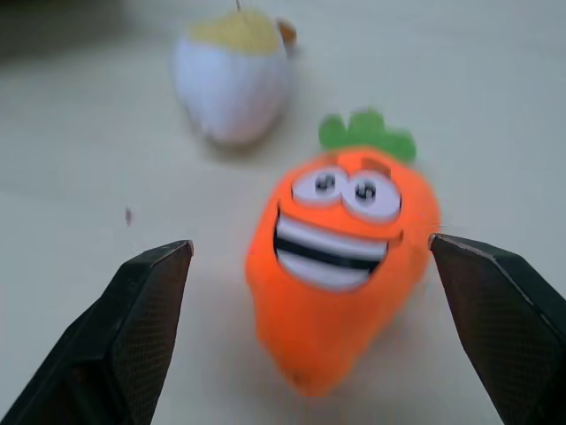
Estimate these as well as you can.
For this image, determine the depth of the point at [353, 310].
122 millimeters, roughly.
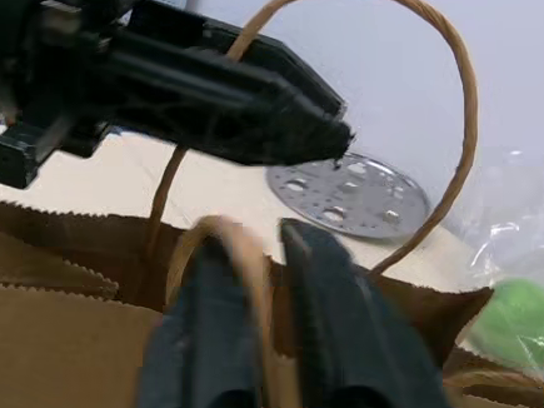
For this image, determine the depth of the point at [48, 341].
126 millimeters, roughly.
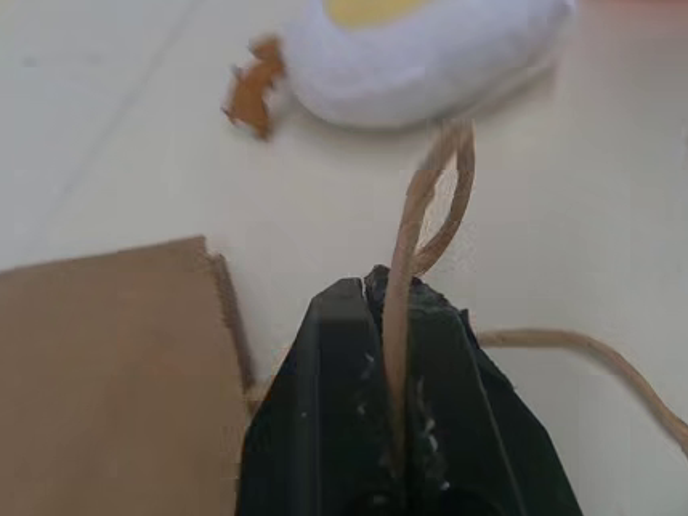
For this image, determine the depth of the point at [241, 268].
203 millimeters, roughly.
